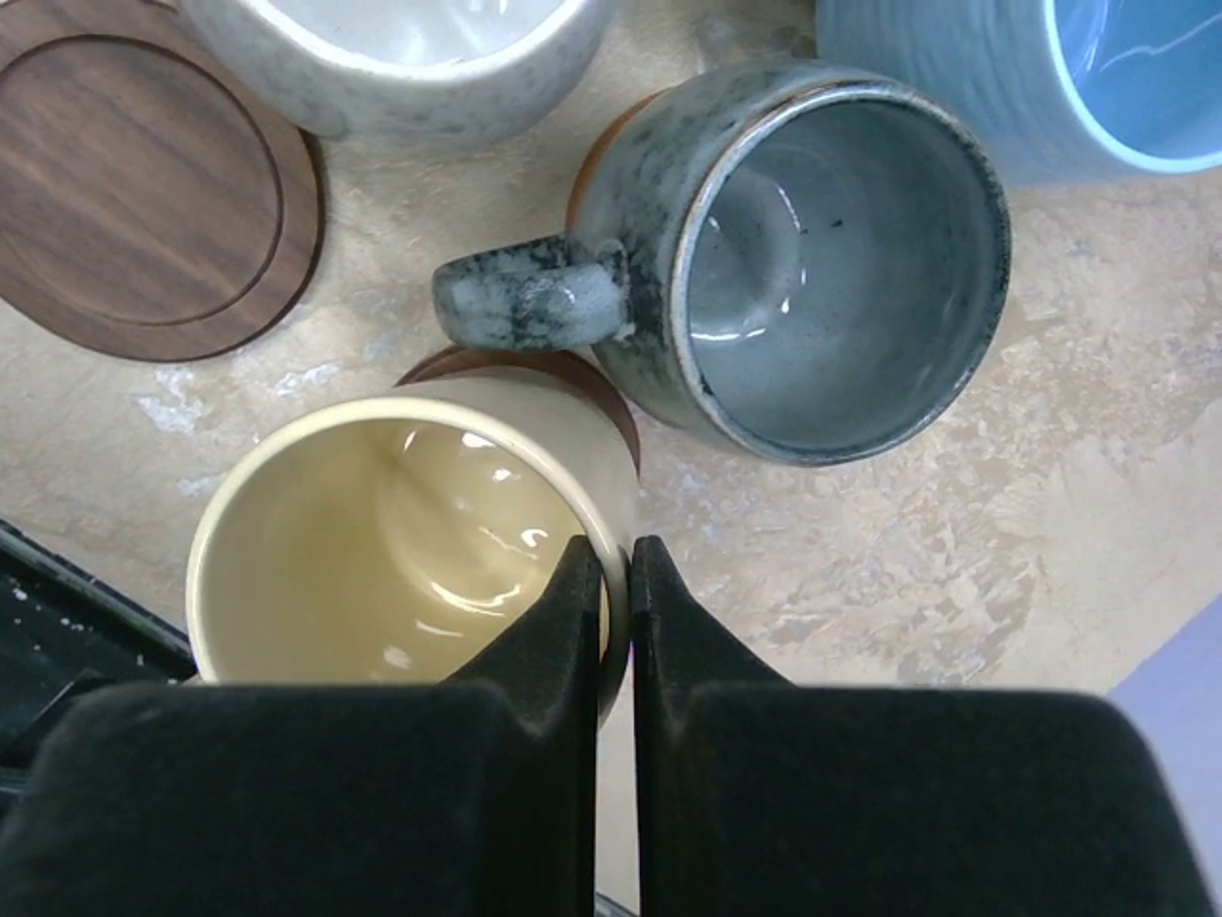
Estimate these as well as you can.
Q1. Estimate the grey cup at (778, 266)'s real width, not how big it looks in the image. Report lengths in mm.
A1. approx. 101 millimetres

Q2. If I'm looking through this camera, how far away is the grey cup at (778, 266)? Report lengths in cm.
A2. approx. 23.4 centimetres

